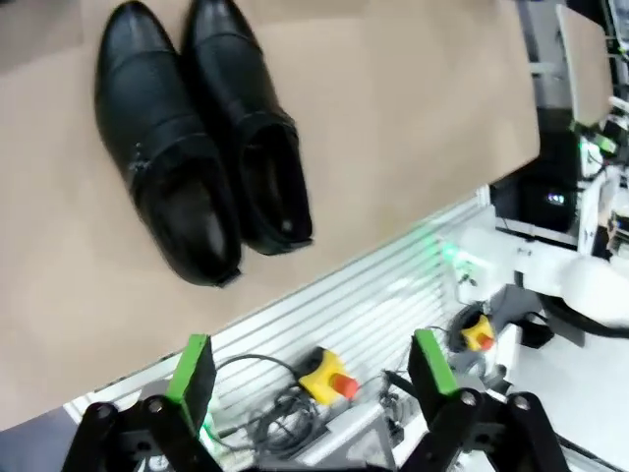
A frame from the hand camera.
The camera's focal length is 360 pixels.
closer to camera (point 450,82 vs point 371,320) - Point 450,82
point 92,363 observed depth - 12.3 in
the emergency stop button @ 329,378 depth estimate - 23.4 in
